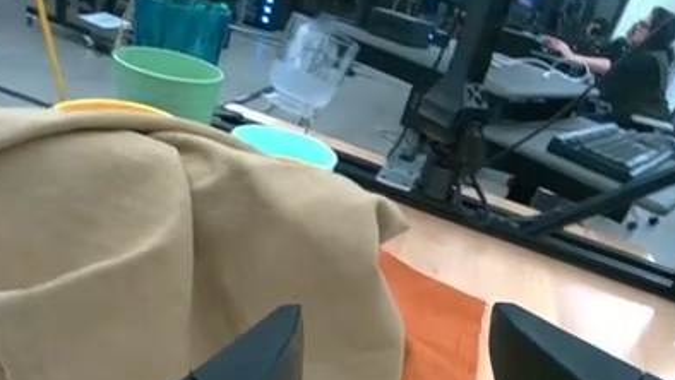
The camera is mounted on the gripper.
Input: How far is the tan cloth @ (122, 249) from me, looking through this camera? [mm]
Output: 228 mm
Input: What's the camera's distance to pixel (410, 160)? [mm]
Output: 832 mm
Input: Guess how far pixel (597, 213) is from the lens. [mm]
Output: 742 mm
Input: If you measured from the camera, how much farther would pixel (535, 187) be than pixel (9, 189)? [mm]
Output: 767 mm
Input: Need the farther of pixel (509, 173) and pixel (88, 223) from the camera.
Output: pixel (509, 173)
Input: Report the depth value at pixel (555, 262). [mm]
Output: 726 mm
